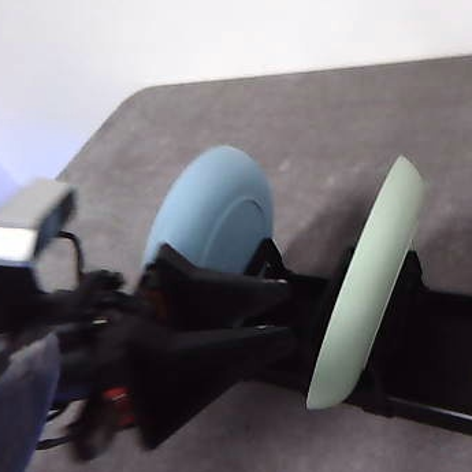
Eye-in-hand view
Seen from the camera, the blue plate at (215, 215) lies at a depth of 18.9 inches.
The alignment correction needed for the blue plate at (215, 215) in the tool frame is 1.8 inches left and 3.7 inches down.
